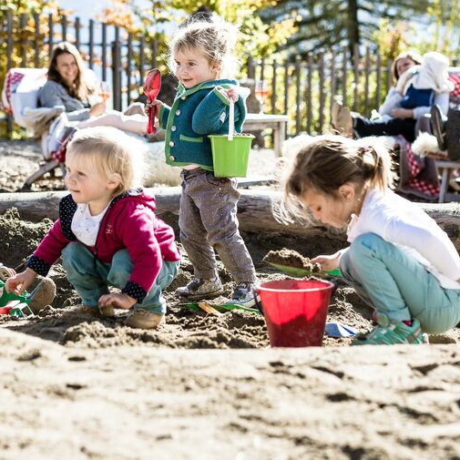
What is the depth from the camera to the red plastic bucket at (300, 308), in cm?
295.7
